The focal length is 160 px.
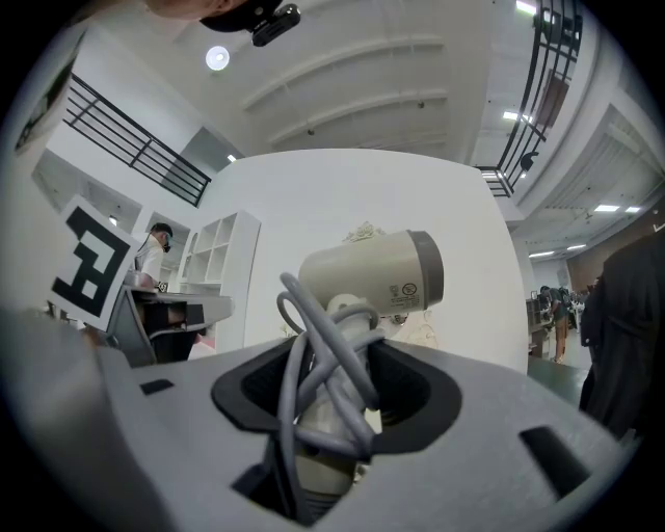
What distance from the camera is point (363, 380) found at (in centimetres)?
7.7

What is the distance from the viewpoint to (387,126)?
131.17 inches

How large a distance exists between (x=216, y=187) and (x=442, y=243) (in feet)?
11.826

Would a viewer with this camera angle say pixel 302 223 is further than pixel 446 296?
Yes

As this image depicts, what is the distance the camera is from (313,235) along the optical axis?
1088mm

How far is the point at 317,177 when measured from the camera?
1.304 meters

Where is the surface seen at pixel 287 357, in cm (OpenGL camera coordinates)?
(-2.9, -5.9, -8.6)

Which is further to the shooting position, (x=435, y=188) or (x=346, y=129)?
(x=346, y=129)

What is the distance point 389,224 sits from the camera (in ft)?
2.918

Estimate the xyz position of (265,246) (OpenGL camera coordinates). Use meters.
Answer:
(-0.584, 0.129, -1.268)

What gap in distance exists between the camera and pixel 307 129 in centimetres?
378.2

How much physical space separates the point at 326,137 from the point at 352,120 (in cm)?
91.0

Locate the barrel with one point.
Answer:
(374, 273)

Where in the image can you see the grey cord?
[313,365]

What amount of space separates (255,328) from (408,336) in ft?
3.405

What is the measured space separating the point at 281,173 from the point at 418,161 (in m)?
1.397

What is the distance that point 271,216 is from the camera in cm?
136.7

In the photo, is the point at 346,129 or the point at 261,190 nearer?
the point at 261,190

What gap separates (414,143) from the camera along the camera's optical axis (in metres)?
3.546
